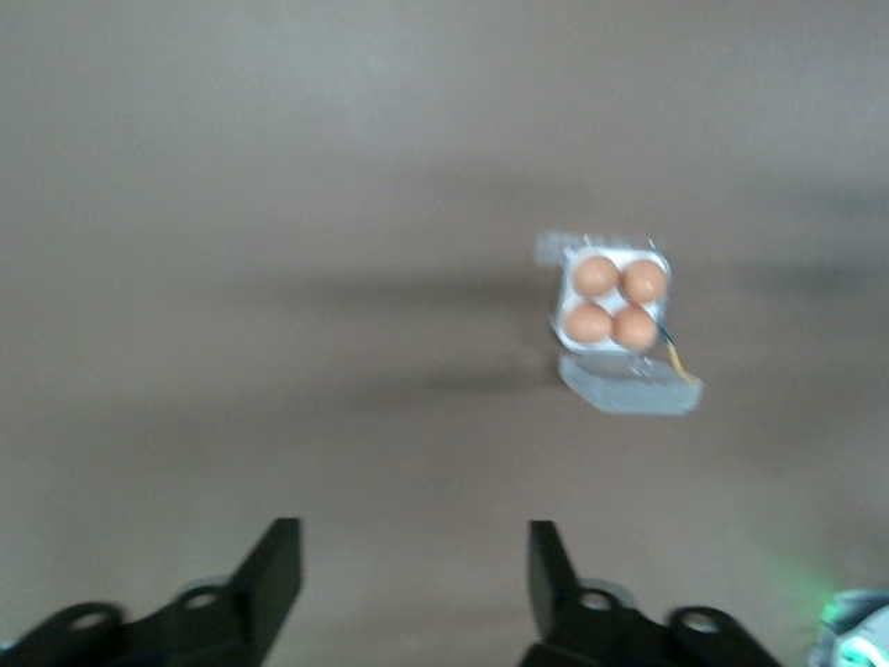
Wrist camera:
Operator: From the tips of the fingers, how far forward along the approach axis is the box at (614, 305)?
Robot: around 14.0 in
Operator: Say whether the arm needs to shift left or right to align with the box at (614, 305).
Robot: right
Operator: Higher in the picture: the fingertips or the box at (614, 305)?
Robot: the box at (614, 305)
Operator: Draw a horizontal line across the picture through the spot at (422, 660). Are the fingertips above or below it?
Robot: above
